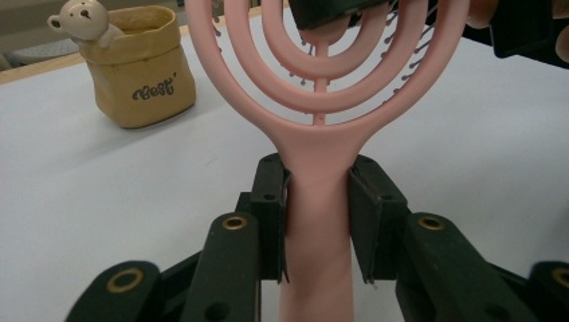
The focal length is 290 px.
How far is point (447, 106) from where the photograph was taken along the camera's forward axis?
271 mm

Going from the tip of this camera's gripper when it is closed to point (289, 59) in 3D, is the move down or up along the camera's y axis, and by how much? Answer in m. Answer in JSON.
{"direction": "up", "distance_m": 0.035}

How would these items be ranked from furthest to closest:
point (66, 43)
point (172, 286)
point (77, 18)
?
point (66, 43) > point (77, 18) > point (172, 286)

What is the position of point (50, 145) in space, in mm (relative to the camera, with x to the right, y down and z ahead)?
(-197, -13, 243)

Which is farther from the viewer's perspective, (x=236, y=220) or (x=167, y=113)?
(x=167, y=113)

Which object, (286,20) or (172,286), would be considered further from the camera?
(286,20)

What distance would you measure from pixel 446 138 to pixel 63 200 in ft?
0.963

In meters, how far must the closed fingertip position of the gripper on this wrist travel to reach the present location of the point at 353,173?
0.029

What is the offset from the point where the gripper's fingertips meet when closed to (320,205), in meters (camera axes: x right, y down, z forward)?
(0.001, 0.006, -0.026)

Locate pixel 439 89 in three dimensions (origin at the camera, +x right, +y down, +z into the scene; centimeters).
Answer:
(15.6, -7.3, 29.2)

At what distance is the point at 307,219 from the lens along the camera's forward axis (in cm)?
8.8

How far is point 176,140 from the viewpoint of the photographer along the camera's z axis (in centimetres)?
24.5

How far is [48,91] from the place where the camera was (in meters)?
0.304

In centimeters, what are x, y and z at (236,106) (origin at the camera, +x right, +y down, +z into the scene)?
(-1.3, -1.5, 8.1)

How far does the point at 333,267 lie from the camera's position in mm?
86

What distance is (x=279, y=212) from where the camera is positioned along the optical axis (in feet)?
0.240

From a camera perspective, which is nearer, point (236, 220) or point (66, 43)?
point (236, 220)

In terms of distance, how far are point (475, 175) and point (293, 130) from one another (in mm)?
189

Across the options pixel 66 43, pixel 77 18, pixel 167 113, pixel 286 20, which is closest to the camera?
pixel 77 18

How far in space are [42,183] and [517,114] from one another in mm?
395

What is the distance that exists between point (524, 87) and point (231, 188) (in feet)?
1.000

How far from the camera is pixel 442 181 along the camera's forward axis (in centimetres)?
20.6

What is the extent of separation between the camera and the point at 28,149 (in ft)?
0.787

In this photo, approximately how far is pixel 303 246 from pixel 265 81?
0.049 metres

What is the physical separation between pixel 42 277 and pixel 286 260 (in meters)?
0.159

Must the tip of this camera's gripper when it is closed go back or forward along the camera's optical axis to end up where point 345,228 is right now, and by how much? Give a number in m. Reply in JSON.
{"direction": "back", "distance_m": 0.025}

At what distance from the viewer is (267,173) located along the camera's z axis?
0.087 metres
